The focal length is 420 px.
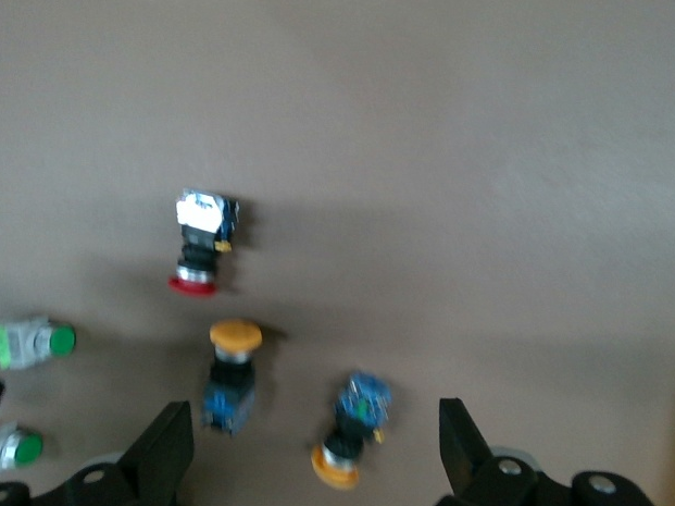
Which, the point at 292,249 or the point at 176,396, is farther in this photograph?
the point at 176,396

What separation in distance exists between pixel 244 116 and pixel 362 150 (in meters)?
0.097

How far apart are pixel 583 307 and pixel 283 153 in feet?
0.801

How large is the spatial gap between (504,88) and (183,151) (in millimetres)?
247

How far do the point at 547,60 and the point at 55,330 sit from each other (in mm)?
442

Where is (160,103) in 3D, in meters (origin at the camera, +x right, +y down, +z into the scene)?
(-0.143, -0.120, 0.340)

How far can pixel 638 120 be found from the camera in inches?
10.65

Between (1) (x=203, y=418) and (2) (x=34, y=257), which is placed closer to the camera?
(1) (x=203, y=418)

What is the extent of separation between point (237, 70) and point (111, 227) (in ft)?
0.561

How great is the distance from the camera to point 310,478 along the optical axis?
34.8 cm

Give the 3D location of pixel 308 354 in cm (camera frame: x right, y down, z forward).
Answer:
(-2.3, 8.1, 33.7)

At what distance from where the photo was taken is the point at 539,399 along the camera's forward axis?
0.302 m

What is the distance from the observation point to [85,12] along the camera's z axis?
344 mm

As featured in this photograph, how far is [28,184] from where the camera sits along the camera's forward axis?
1.225ft

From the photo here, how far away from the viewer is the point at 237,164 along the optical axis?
332 millimetres

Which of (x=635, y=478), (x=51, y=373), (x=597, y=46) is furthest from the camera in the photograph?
(x=51, y=373)

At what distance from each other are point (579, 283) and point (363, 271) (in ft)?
0.500

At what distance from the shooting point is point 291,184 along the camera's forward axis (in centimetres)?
32.4

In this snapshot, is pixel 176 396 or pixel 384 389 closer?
pixel 384 389

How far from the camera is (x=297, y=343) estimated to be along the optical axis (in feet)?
1.107

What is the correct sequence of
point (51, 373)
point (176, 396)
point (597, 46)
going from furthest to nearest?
point (51, 373) → point (176, 396) → point (597, 46)

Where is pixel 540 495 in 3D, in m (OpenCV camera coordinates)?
(0.048, 0.057, 0.097)

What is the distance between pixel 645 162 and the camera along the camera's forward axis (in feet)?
0.893
